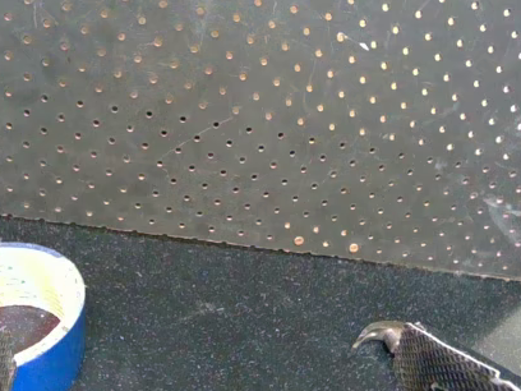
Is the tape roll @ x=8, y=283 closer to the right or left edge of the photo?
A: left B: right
A
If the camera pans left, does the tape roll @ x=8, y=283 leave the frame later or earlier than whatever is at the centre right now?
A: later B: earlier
A
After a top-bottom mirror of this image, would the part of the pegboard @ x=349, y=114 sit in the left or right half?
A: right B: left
A
